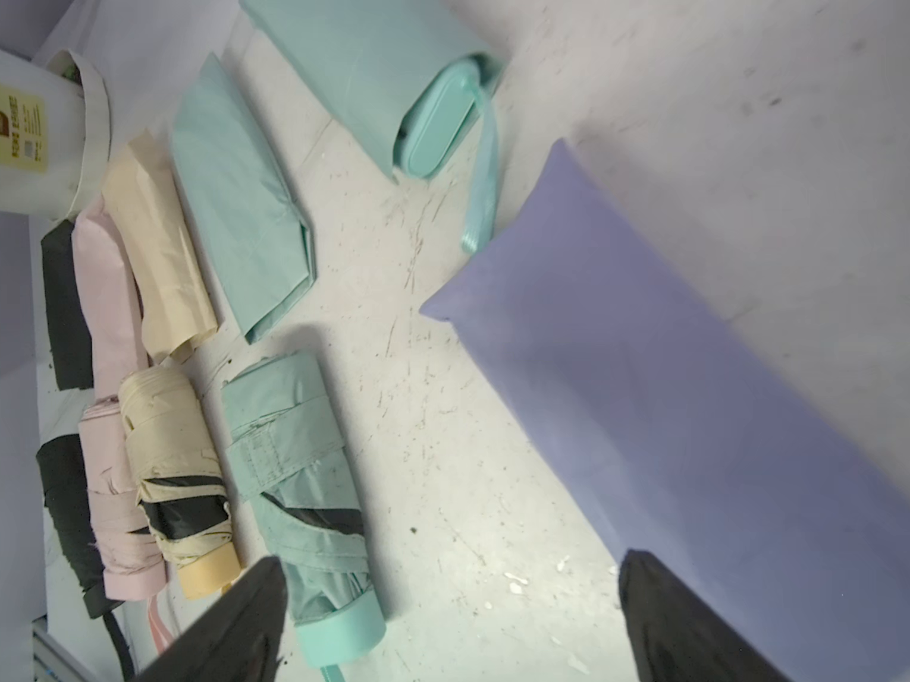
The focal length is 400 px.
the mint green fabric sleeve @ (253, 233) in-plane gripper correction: left by 13.2 centimeters; up by 3.6 centimeters
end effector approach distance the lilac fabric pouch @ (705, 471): 5.1 centimeters
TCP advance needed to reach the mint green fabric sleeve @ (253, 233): 20.5 centimeters
